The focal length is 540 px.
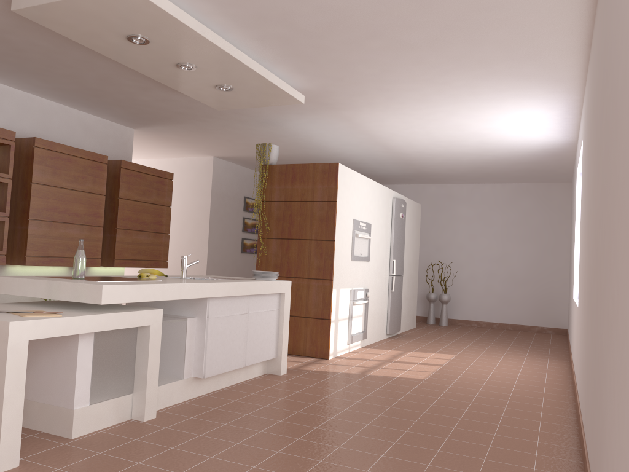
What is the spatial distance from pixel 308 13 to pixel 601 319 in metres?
2.40

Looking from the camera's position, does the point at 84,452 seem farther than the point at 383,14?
No

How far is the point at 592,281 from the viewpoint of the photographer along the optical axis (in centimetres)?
273

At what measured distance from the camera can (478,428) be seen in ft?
11.0

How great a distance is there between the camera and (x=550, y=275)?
9015mm

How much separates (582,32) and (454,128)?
8.24 ft

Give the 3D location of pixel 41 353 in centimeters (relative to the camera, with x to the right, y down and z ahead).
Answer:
(-147, 63, 293)

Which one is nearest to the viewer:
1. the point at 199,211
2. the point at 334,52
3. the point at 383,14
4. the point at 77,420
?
the point at 77,420

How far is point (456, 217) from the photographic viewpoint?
9700 mm

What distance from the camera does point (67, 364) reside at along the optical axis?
2.84 meters

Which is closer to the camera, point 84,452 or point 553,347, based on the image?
point 84,452

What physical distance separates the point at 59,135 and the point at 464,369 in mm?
4808

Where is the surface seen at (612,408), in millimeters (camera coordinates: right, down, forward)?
(878, 508, 1607)

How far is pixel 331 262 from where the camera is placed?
5534mm

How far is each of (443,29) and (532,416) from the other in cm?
264

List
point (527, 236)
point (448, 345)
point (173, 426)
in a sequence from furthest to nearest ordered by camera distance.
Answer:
1. point (527, 236)
2. point (448, 345)
3. point (173, 426)

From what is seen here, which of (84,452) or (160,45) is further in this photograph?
(160,45)

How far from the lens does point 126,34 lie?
3.47 m

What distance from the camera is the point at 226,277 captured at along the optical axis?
4.75 meters

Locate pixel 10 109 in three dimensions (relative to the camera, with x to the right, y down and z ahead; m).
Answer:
(-2.92, -1.21, 5.23)

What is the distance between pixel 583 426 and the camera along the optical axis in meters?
3.17

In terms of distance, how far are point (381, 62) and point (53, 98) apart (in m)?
3.46

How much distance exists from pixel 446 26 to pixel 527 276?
21.9 ft
